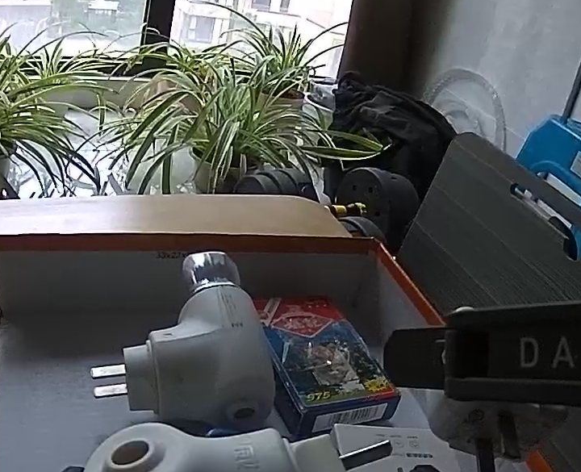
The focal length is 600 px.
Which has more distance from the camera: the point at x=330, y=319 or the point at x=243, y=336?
point at x=330, y=319

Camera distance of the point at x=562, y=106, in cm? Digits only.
123.4

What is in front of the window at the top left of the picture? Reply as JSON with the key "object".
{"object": "potted spider plants"}

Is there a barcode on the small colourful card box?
Yes, there is.

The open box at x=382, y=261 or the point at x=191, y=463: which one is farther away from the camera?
open box at x=382, y=261

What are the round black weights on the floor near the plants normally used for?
Strength training

